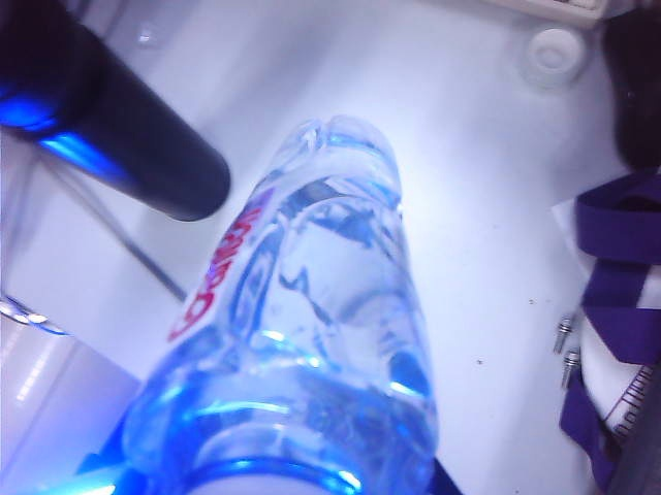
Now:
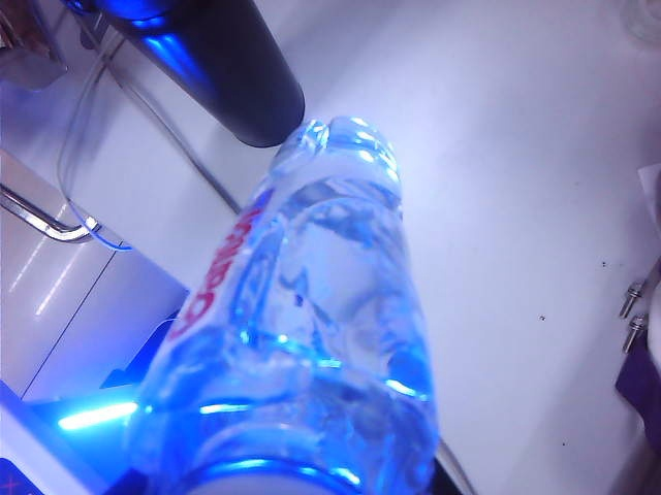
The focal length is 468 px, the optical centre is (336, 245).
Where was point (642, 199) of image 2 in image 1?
[559, 236]
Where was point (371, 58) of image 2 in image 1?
[291, 128]
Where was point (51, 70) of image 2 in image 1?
out of view
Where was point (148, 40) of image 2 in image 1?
[45, 143]
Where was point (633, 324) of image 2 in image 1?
[567, 359]
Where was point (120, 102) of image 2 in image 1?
[52, 191]
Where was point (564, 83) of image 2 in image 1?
[471, 135]
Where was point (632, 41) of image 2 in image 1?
[529, 91]
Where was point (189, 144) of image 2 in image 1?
[122, 226]
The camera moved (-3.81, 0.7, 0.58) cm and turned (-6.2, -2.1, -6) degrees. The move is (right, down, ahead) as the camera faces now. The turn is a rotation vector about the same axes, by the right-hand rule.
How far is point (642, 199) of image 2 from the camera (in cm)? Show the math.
In image 1: (559, 236)
Lens distortion: small
Corrected for the turn = (559, 236) rotated by (6.2, 2.1, 6) degrees = (584, 209)
Parallax in x = 584 - 642 = -58 px
Pixels from centre = 584 - 336 = 248 px
Depth = (focal length * move right - pixels from centre * move ahead) / parallax = (468 * (-3.81) - 248 * 0.58) / (-58) = (-1783.08 - 143.84) / (-58) = -1926.92 / (-58) = 33.2 cm
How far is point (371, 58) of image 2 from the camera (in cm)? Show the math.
In image 1: (291, 128)
Lens distortion: small
Corrected for the turn = (291, 128) rotated by (6.2, 2.1, 6) degrees = (323, 70)
Parallax in x = 323 - 371 = -48 px
Pixels from centre = 323 - 336 = -13 px
Depth = (focal length * move right - pixels from centre * move ahead) / parallax = (468 * (-3.81) - (-13) * 0.58) / (-48) = (-1783.08 - (-7.54)) / (-48) = -1775.54 / (-48) = 37.0 cm
